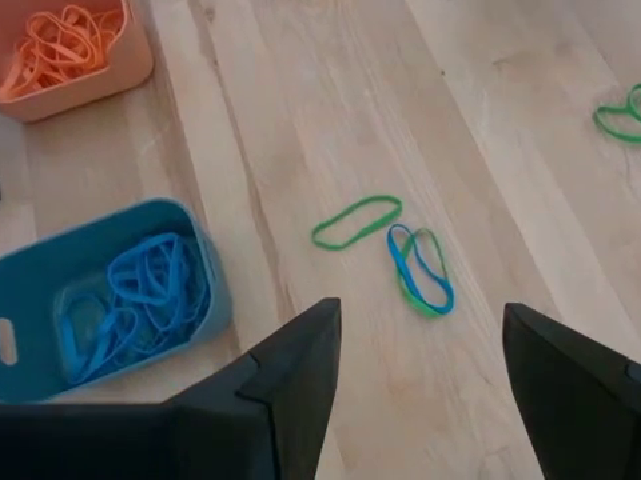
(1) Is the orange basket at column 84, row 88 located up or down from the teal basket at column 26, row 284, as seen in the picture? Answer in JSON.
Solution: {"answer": "up"}
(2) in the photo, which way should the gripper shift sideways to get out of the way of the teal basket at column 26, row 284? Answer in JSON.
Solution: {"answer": "right"}
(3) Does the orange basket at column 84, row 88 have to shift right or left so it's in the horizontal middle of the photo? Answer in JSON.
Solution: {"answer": "right"}
